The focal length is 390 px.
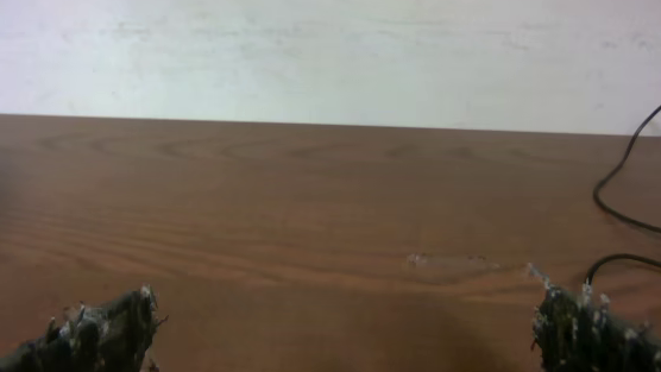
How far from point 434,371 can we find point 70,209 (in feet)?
1.368

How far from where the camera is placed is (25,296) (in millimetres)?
326

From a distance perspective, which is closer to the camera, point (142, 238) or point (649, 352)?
point (649, 352)

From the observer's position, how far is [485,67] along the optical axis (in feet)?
1.812

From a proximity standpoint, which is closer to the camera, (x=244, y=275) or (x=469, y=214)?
(x=244, y=275)

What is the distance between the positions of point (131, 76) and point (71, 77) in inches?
4.29

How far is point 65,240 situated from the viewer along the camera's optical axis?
15.31 inches

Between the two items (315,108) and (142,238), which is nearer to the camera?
(142,238)

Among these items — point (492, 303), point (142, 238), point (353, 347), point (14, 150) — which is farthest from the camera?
point (14, 150)

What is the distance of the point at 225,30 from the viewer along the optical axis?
1.880 feet

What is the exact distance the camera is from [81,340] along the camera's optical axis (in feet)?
0.236

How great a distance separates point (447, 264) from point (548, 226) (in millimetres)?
128

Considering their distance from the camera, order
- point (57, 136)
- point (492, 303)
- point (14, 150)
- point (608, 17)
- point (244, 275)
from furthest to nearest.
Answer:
point (57, 136) → point (14, 150) → point (608, 17) → point (244, 275) → point (492, 303)

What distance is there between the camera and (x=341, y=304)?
1.016ft

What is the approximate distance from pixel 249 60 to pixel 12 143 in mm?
384

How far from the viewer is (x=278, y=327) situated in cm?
29.2

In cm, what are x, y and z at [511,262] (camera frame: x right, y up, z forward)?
(16.5, -6.9, 34.5)

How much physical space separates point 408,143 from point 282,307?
1.097 feet

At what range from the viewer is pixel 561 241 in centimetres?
36.6

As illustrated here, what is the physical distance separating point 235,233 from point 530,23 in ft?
1.544

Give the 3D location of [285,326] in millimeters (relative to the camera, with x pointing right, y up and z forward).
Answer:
(-34, -107, 293)

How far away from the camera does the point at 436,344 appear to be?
27.6 cm

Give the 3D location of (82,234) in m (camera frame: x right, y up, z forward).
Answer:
(-0.253, -0.050, 0.396)
